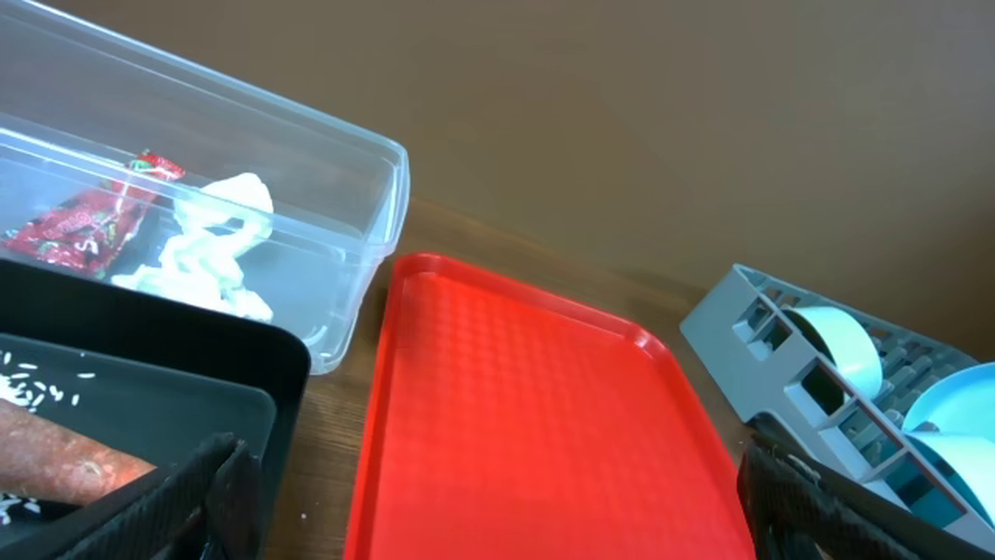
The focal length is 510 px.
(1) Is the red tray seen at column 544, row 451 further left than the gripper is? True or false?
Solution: false
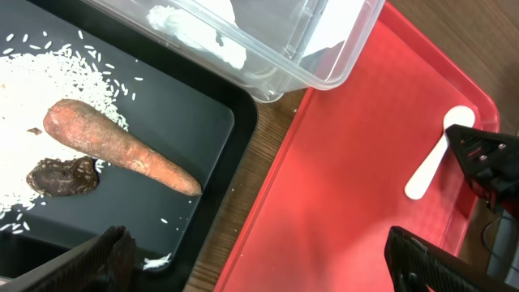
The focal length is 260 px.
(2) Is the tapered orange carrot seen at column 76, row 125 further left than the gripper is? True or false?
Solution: true
